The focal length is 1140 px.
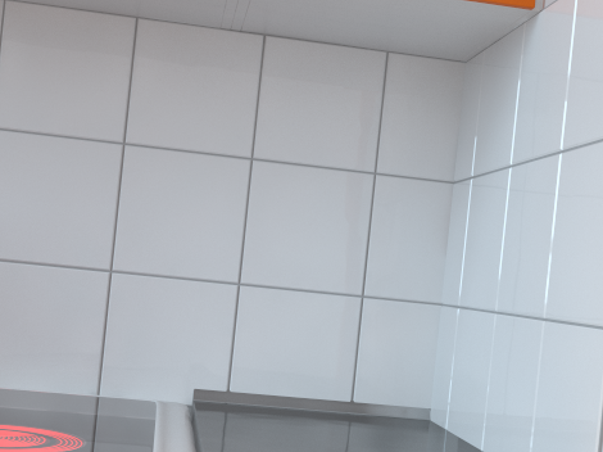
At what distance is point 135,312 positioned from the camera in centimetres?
167

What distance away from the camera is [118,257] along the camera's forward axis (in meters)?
1.67

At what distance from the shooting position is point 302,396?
169 centimetres

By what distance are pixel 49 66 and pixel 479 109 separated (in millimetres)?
621

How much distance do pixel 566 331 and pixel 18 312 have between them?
0.84m

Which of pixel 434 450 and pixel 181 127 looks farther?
pixel 181 127

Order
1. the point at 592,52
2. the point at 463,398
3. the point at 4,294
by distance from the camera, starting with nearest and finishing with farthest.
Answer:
1. the point at 592,52
2. the point at 463,398
3. the point at 4,294

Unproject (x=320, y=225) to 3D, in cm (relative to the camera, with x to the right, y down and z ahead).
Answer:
(3, 0, 171)

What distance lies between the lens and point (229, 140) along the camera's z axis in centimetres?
170

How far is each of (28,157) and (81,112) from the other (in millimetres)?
99

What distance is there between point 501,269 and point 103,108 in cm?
63

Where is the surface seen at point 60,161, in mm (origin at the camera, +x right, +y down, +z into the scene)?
(-346, -93, 1666)

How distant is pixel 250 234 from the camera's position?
1693 millimetres

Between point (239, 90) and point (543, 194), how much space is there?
0.57m

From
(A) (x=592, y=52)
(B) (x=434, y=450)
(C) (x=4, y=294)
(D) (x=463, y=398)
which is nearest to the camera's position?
(A) (x=592, y=52)

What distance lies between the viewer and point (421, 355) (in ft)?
5.63

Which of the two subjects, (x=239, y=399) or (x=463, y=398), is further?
(x=239, y=399)

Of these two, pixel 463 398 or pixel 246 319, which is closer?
pixel 463 398

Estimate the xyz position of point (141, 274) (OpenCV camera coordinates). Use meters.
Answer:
(-0.23, 0.07, 1.68)

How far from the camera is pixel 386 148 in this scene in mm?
1721

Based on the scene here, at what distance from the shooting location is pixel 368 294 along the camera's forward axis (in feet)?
5.62

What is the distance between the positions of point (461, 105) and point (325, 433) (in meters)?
0.58

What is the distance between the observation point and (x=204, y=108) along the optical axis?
1.69m
